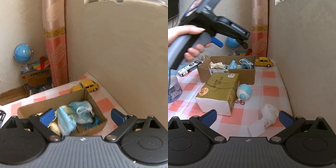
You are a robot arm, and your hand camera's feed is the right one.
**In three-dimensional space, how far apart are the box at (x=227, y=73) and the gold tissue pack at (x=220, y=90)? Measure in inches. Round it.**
3 in or so.

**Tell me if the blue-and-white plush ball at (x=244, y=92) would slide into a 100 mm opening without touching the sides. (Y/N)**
Y

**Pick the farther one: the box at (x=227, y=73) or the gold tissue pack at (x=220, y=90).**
The box is the farther one.

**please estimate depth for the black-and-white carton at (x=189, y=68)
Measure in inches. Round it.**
Roughly 18 in from the viewpoint.

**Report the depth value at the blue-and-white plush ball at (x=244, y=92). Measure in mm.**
I'd say 273 mm.

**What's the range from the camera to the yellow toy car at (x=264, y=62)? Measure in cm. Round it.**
Roughly 47 cm.

